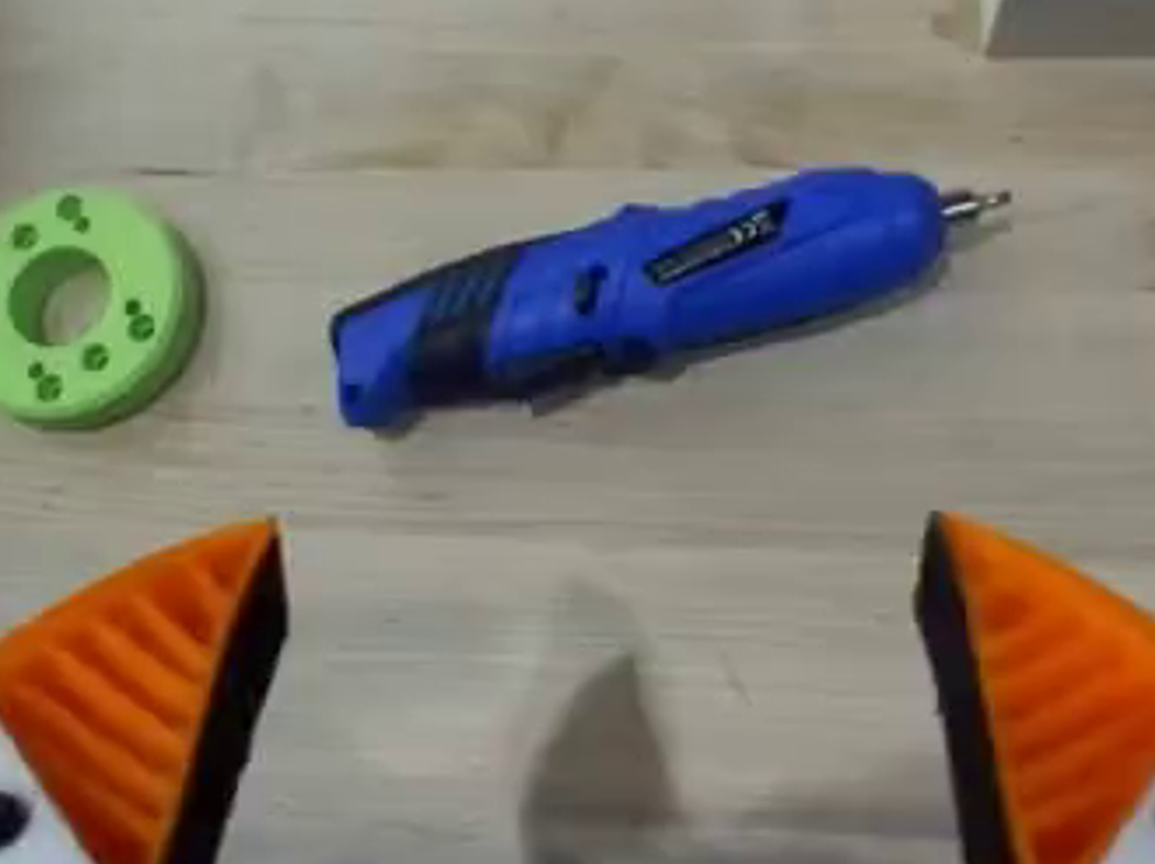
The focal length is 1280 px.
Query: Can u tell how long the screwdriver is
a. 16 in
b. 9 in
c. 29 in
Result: b. 9 in
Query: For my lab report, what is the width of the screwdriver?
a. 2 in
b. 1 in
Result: a. 2 in
